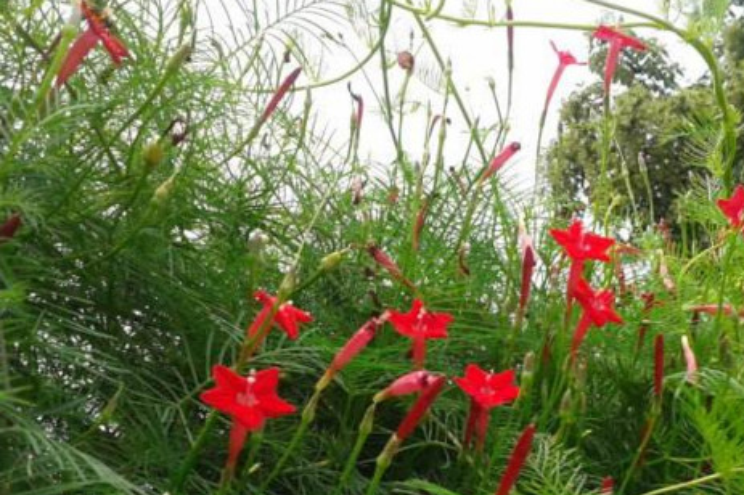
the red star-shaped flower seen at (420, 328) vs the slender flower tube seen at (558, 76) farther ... the slender flower tube
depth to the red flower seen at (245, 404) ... 48 centimetres
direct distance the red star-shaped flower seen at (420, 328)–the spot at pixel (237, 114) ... 14 centimetres
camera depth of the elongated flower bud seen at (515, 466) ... 48 centimetres
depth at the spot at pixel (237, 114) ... 65 centimetres
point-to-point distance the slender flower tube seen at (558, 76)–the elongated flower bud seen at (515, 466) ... 26 centimetres
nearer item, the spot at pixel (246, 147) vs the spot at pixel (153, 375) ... the spot at pixel (153, 375)
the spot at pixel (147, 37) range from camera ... 62 centimetres
